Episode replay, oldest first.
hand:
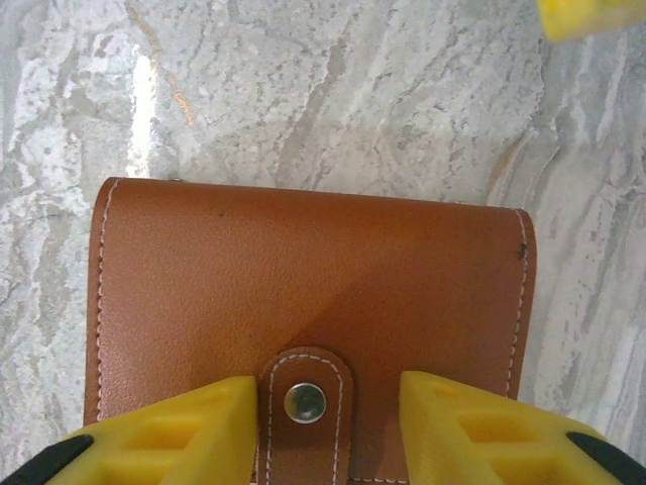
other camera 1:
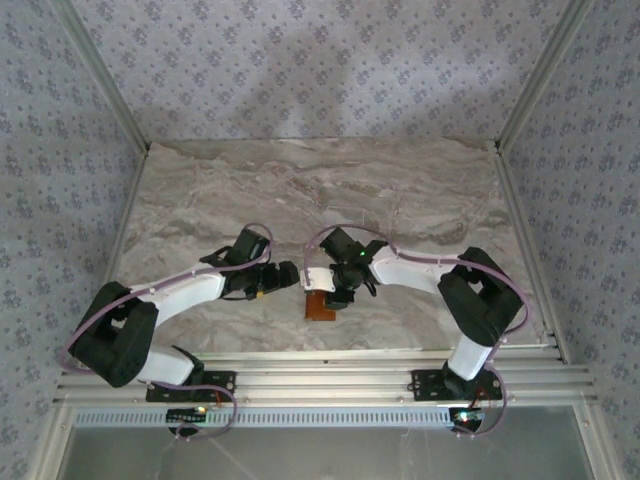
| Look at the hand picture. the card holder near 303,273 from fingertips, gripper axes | 0.6 centimetres left, 2.7 centimetres up, 0.9 centimetres forward |
